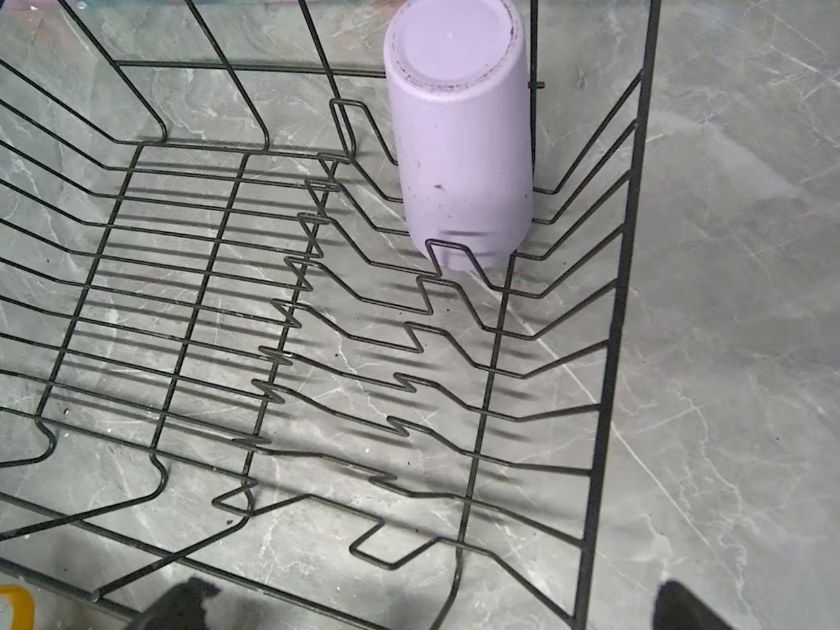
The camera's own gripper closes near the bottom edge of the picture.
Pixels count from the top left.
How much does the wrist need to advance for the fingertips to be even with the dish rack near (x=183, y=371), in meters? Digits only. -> 0.248
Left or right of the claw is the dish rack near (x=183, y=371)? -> left
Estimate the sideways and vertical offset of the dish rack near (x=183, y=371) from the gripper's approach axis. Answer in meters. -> 0.184 to the left and 0.090 down
